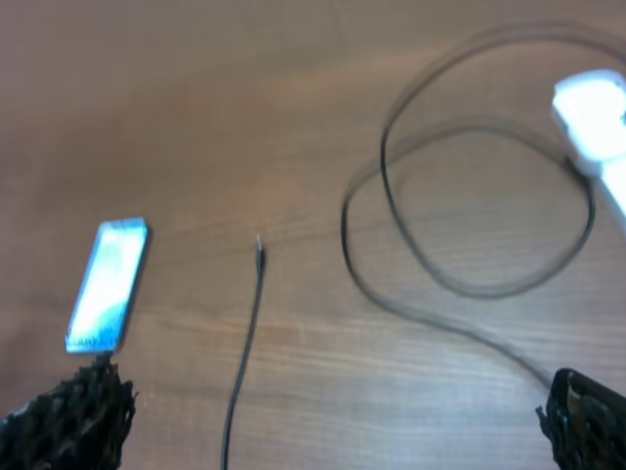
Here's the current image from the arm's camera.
depth reading for point <206, 398> - 43 cm.
point <339, 404> or point <330, 144> in front - Point <339, 404>.
real distance point <206, 398> to point <129, 255> - 21 cm.
farther of point <11, 273> and point <288, 182> - Point <11, 273>.
est. distance point <521, 387> to point <339, 404> - 15 cm.
